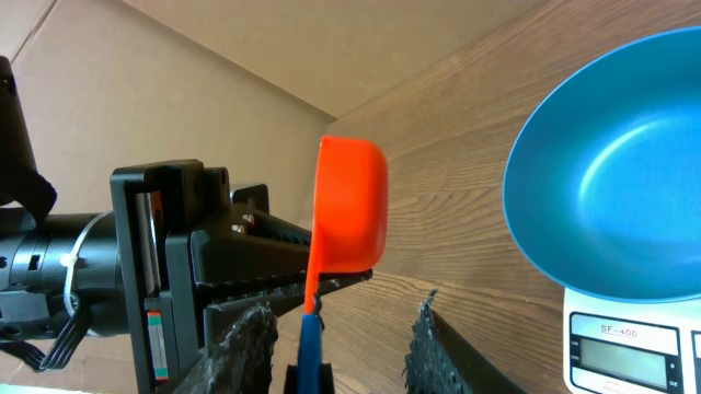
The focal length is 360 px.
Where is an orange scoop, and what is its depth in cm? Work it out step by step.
Pixel: (348, 228)
Endpoints: (313, 224), (385, 230)
Size in pixels = sqrt((385 - 313)**2 + (230 - 224)**2) = 72 px
Actual size ~ 2.5 cm
Depth = focal length * actual size / size in pixels = 360 * 2.5 / 72 = 12.5 cm
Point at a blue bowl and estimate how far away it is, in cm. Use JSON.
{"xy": [602, 176], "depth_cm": 27.7}
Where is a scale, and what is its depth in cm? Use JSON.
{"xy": [631, 340], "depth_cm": 24.5}
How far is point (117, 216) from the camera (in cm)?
13.1
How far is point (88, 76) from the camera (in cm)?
68.1
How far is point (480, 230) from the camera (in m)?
0.42
